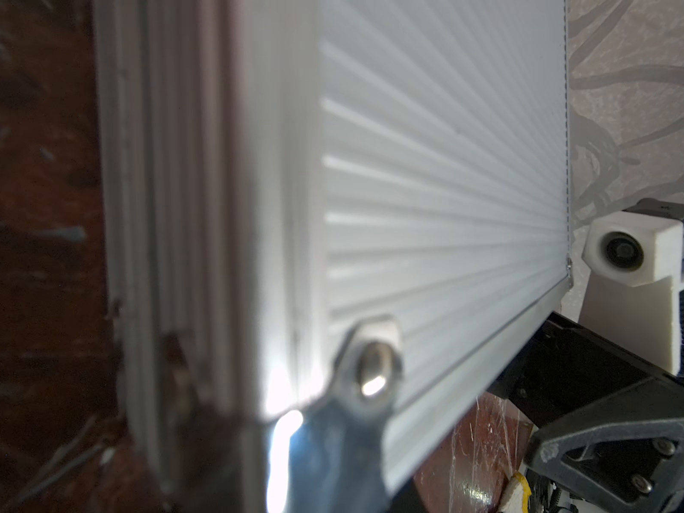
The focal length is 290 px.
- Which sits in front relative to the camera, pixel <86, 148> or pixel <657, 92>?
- pixel <86, 148>
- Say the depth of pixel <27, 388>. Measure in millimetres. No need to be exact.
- 56 millimetres
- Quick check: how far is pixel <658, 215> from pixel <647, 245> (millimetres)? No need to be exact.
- 22 millimetres
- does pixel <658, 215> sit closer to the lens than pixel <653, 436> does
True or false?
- false
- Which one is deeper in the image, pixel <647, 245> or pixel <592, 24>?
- pixel <592, 24>
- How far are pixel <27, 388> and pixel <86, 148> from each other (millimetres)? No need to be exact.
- 45 millimetres
